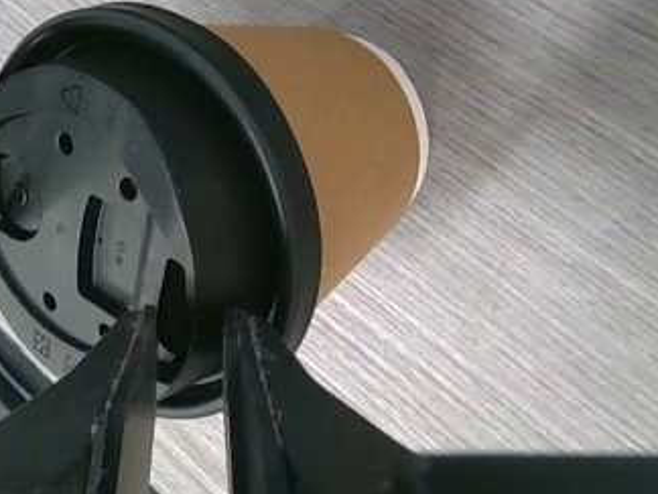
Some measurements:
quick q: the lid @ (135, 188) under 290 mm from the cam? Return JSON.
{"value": true}

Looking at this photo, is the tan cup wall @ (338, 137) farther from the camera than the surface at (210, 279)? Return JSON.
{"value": true}

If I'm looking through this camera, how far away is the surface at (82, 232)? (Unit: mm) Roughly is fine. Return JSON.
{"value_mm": 153}

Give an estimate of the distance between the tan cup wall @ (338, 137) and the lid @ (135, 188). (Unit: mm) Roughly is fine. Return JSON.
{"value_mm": 45}

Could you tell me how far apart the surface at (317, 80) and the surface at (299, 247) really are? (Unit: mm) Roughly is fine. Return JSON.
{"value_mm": 45}

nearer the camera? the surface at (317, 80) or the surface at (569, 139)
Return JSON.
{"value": "surface at (317, 80)"}

